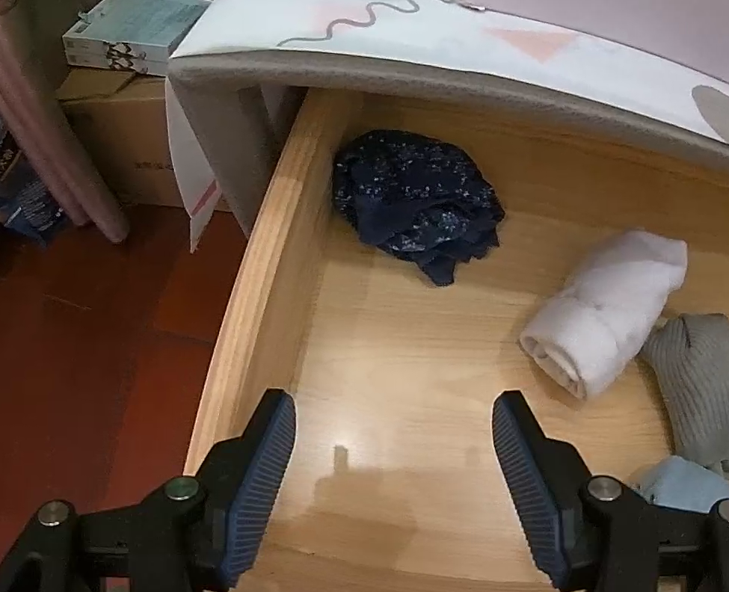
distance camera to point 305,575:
16 centimetres
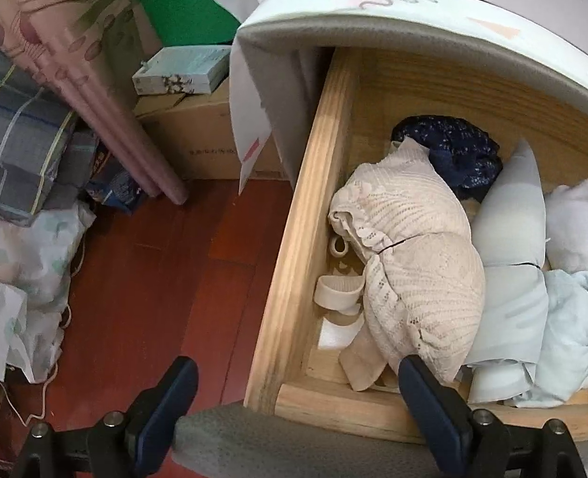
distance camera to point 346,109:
18 centimetres
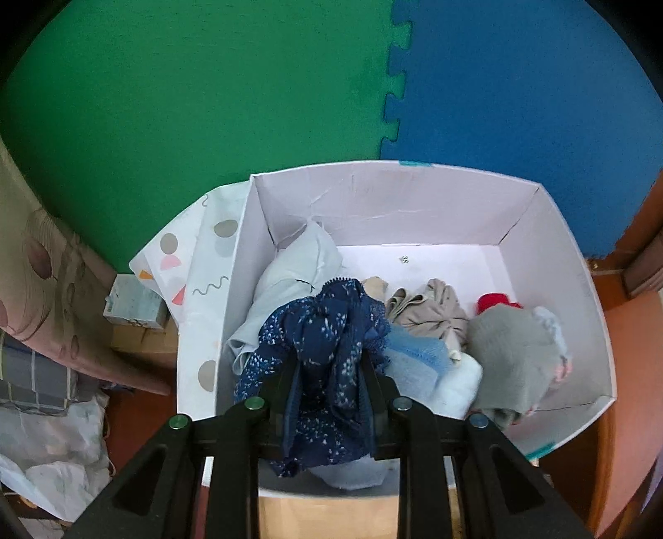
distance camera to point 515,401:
13 centimetres
